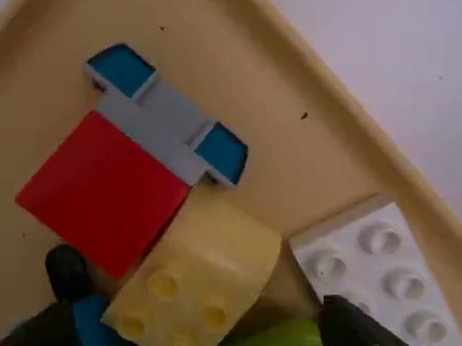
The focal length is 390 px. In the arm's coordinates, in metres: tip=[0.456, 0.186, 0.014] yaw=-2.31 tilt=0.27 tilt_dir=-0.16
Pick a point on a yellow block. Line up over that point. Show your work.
Yellow block: pixel (203, 269)
Going straight down, the gripper lands at: (205, 295)
Offset right in the image: about 0.000 m
Offset up in the image: about 0.008 m
Image right, in the arm's axes = (cos(yaw), sin(yaw)) = (cos(-2.31), sin(-2.31)) = (-0.674, -0.739)
Image up, in the arm's axes = (-sin(yaw), cos(yaw)) = (0.739, -0.674)
Move = offset right * image right + offset up * image up = 0.000 * (-0.674, -0.739) + 0.008 * (0.739, -0.674) = (0.006, -0.005) m
Goal = tip + move = (0.456, 0.186) + (0.006, -0.005) = (0.462, 0.181) m
Length of the move = sqrt(0.006^2 + (-0.005)^2) = 0.008 m
Lined up to begin with (within 0.02 m)? 0.008 < 0.02, so yes
